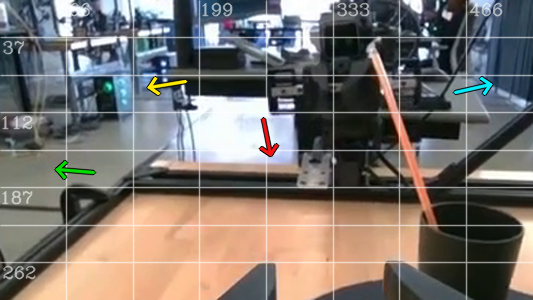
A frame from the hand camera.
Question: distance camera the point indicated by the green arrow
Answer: 3.78 m

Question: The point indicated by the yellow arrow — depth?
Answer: 5.84 m

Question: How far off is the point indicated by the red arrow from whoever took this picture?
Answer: 3.30 m

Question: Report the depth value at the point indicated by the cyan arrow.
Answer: 5.62 m

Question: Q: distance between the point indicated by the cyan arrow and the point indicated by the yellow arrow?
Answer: 4.10 m

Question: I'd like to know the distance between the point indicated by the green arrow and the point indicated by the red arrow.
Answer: 1.76 m

